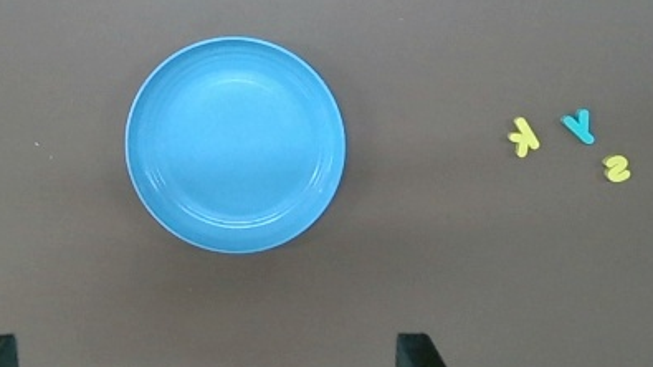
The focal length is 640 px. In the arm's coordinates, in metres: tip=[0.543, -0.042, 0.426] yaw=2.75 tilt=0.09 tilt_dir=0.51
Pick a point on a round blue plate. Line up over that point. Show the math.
Round blue plate: pixel (235, 124)
Where the gripper would land: (264, 100)
Offset right in the picture ≈ -0.027 m
Offset up in the picture ≈ -0.022 m
Picture right, in the arm's axes = (cos(yaw), sin(yaw)) = (cos(2.75), sin(2.75)) = (-0.924, 0.382)
Picture up, in the arm's axes = (-sin(yaw), cos(yaw)) = (-0.382, -0.924)
Move = offset right · picture right + offset up · picture up = -0.027 · (-0.924, 0.382) + (-0.022) · (-0.382, -0.924) = (0.033, 0.010) m
Goal = tip + move = (0.543, -0.042) + (0.033, 0.010) = (0.576, -0.032) m
Length of the move = √(0.033² + 0.010²) = 0.034 m
Lined up before moving (within 0.02 m)? 0.034 ≥ 0.02, so no
